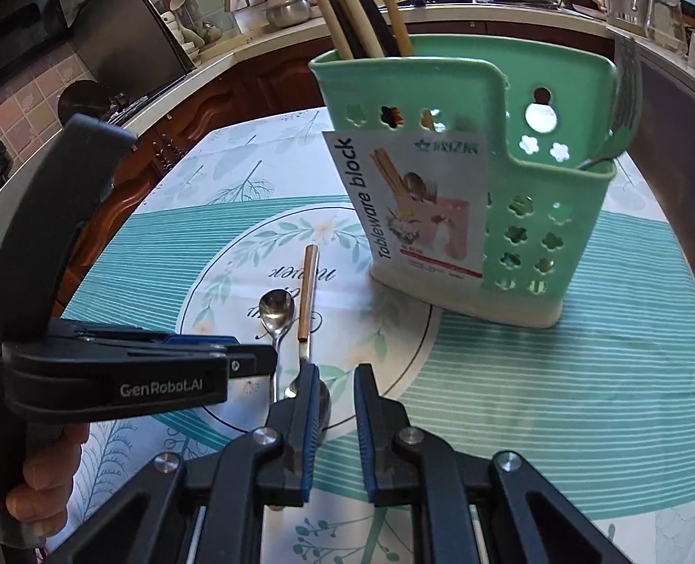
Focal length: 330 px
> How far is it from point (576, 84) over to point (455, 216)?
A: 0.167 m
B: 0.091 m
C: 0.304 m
B
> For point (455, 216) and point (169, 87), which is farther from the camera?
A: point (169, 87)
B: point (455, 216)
A
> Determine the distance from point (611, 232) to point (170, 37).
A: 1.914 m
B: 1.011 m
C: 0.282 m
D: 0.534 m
B
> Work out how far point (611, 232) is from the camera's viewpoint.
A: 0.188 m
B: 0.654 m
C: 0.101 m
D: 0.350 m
A
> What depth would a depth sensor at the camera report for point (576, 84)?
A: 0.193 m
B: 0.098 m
B
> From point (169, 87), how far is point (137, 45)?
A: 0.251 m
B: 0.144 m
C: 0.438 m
A
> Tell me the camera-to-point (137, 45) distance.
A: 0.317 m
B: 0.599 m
B
